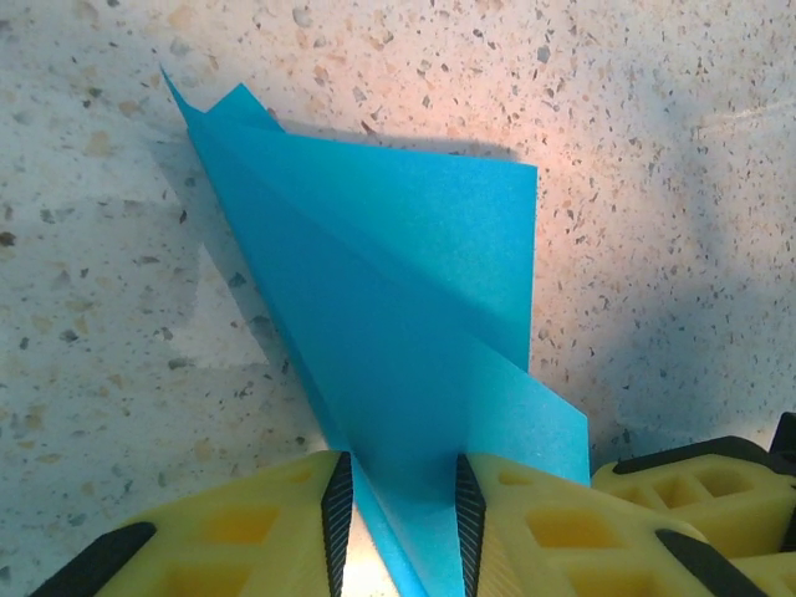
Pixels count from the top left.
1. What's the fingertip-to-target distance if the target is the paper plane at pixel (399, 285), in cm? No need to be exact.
4 cm.
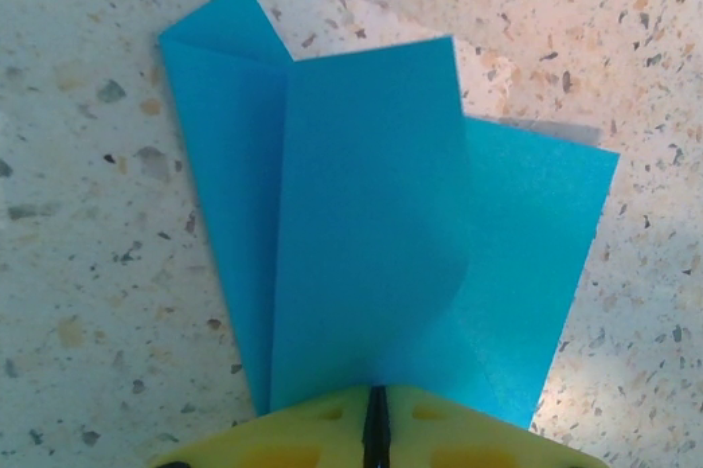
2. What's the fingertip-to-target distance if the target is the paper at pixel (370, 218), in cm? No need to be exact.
4 cm.
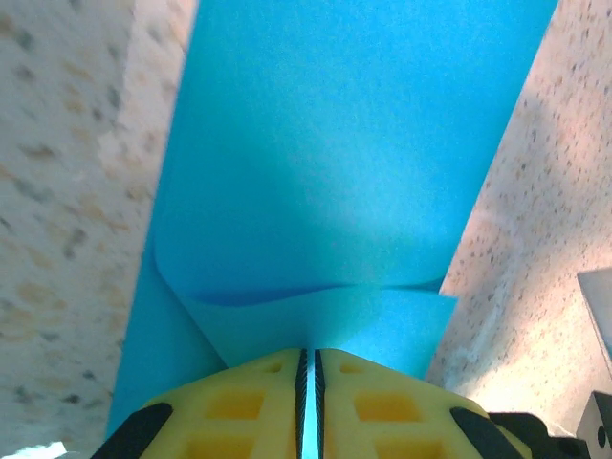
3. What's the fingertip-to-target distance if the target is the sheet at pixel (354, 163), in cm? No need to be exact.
5 cm.
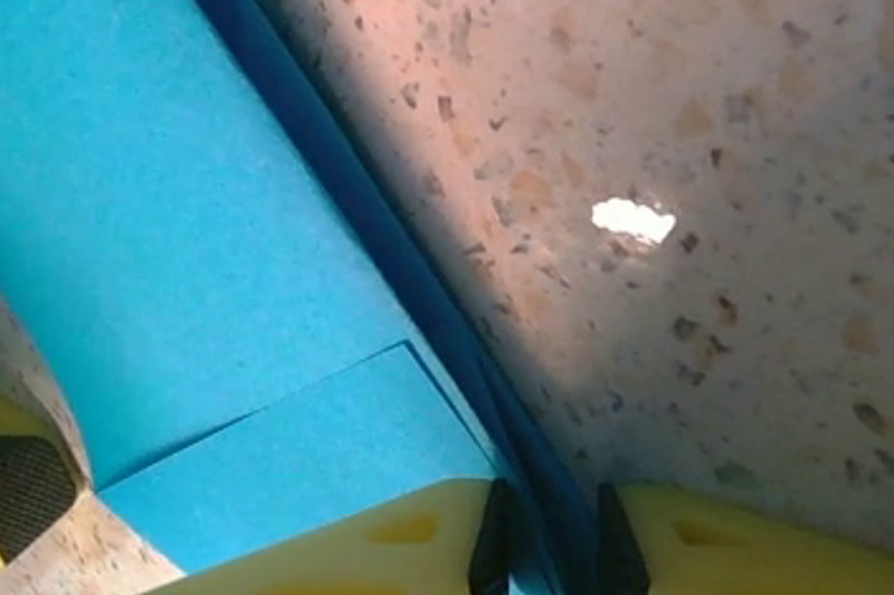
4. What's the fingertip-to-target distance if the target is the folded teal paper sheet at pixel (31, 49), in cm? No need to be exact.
9 cm.
